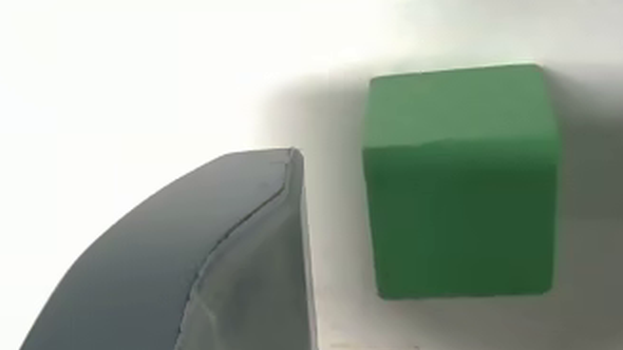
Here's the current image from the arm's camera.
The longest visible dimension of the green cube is 5.4 cm.
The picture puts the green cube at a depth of 15.0 cm.
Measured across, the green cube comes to 3.8 cm.
